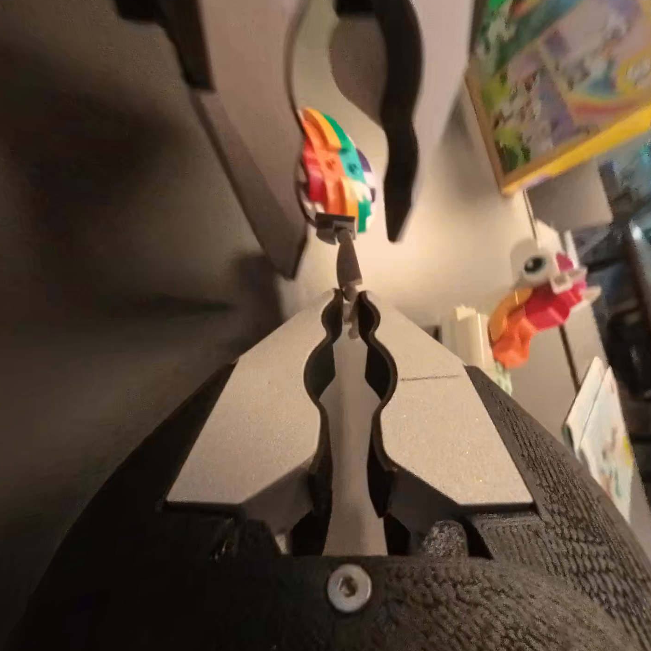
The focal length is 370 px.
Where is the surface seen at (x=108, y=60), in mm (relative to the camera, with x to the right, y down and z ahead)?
(-71, -88, 131)

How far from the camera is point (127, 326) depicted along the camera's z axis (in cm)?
11.3

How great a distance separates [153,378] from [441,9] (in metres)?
0.132

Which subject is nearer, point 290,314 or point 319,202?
point 290,314

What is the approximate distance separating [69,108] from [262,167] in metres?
0.067

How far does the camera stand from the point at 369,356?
107mm

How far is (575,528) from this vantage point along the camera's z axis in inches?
2.25

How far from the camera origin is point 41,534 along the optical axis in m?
0.090

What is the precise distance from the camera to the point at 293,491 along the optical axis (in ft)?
0.228

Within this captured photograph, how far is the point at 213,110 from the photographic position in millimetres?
89

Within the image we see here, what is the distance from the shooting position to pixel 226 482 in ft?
0.228

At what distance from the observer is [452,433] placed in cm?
7.5

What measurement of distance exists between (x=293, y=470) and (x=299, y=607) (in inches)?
0.94

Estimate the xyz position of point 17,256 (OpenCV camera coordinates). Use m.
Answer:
(-0.077, -0.017, 0.102)

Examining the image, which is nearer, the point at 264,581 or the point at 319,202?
the point at 264,581

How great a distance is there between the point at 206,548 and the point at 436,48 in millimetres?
134

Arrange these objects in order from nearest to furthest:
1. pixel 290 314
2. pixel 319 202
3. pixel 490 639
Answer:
pixel 490 639
pixel 290 314
pixel 319 202

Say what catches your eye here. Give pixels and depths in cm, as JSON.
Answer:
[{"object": "disc", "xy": [335, 167], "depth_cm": 17.8}, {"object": "unicorn", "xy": [529, 307], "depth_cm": 18.0}, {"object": "box", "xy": [572, 41], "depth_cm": 30.3}]
